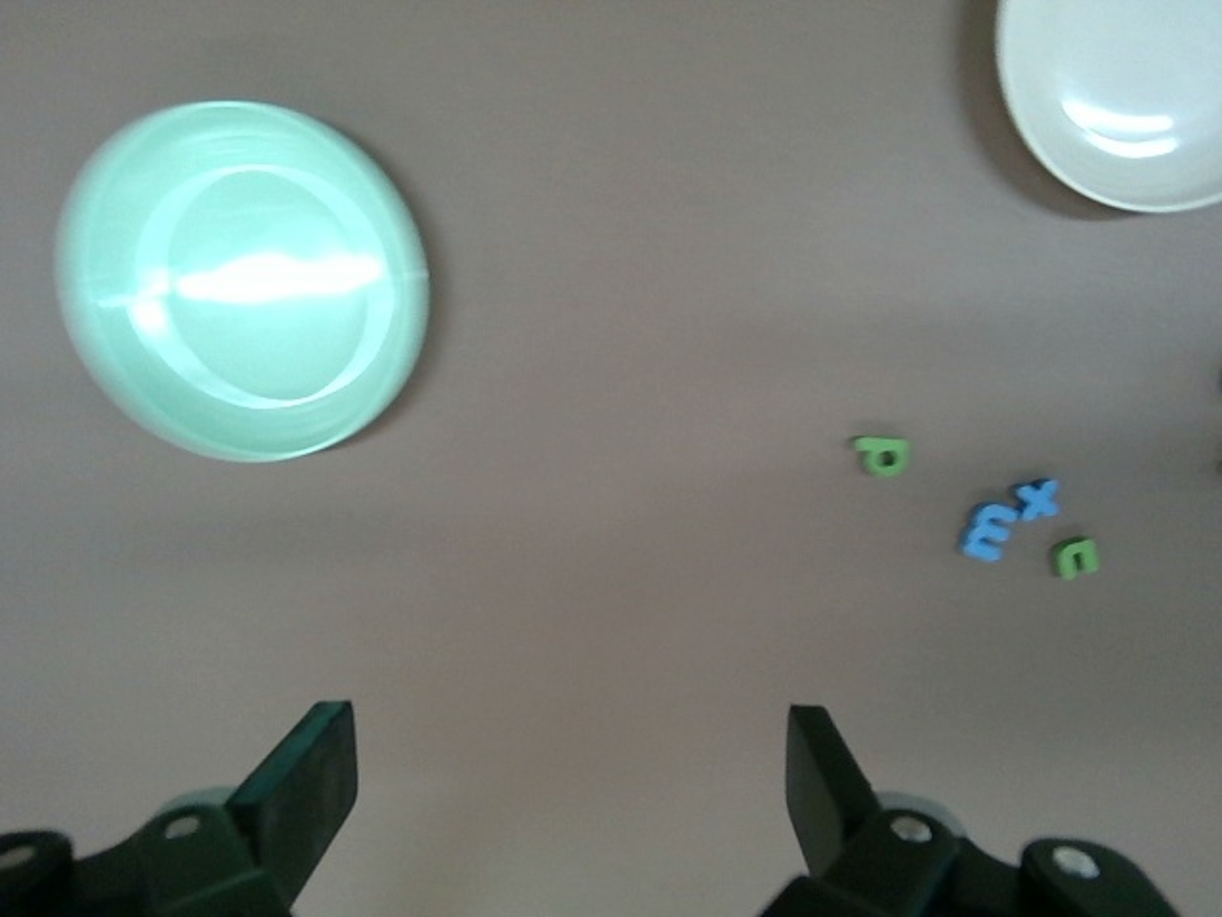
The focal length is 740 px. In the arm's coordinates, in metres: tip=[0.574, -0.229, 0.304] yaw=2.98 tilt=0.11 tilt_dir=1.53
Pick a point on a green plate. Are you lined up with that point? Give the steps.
Green plate: at (241, 281)
Spot straight below the gripper: (594, 469)
Error right in the picture ≈ -0.207 m
Error up in the picture ≈ 0.121 m
Picture right, in the arm's axes = (cos(yaw), sin(yaw)) = (cos(2.98), sin(2.98)) = (-0.987, 0.161)
Picture up, in the arm's axes = (-sin(yaw), cos(yaw)) = (-0.161, -0.987)
Move = error right × picture right + error up × picture up = -0.207 × (-0.987, 0.161) + 0.121 × (-0.161, -0.987) = (0.185, -0.153) m
Goal = tip + move = (0.574, -0.229) + (0.185, -0.153) = (0.759, -0.382) m
Length of the move = √(0.185² + (-0.153)²) = 0.240 m
Lined up (within 0.02 m)? 0.240 ≥ 0.02, so no
